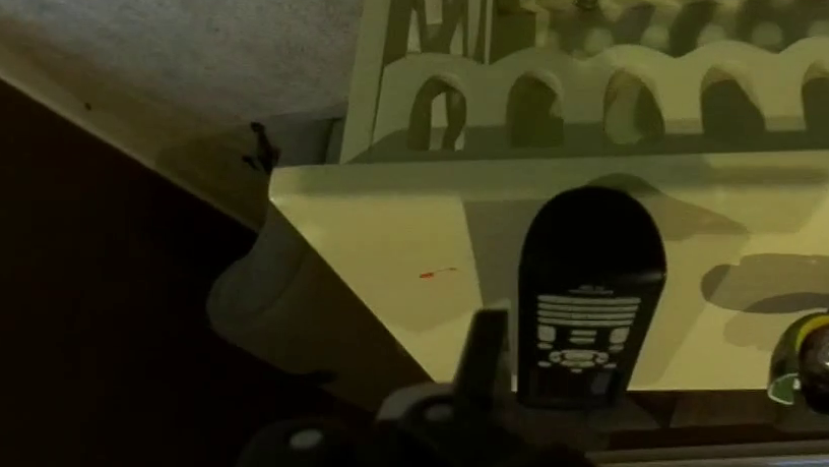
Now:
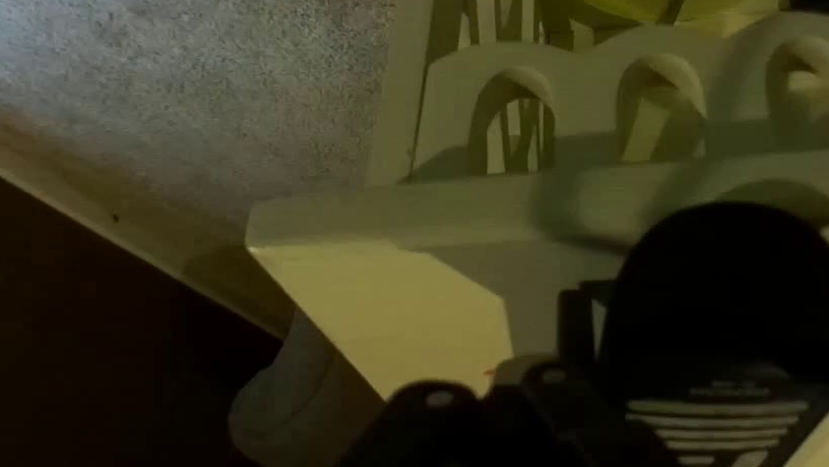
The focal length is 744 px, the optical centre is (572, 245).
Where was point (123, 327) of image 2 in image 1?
[100, 213]
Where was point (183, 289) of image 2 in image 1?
[157, 179]
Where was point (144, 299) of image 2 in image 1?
[120, 188]
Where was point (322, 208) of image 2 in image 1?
[315, 175]
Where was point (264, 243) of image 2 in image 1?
[280, 196]
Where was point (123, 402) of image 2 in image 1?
[104, 285]
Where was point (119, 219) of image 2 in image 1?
[91, 107]
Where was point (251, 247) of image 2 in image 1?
[272, 198]
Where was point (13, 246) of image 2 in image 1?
out of view
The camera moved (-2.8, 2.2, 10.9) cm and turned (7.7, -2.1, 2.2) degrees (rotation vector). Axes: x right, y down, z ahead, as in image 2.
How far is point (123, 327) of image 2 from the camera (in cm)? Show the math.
In image 1: (100, 213)
Lens distortion: small
With the camera's turn undone = (100, 213) rotated by (-7.7, 2.1, -2.2) degrees = (136, 330)
Parallax in x = 136 - 123 = 13 px
Pixels from centre = 136 - 572 = -436 px
Depth = (focal length · move right - pixels from centre · move ahead) / parallax = (744 · (-2.8) - (-436) · 10.9) / 13 = (-2083.2 - (-4752.4)) / 13 = 2669.2 / 13 = 205.3 cm
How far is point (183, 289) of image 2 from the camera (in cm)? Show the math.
In image 1: (157, 179)
Lens distortion: small
With the camera's turn undone = (157, 179) rotated by (-7.7, 2.1, -2.2) degrees = (192, 295)
Parallax in x = 192 - 183 = 9 px, too small to triangulate
Depth by eye ≈ 224.9 cm
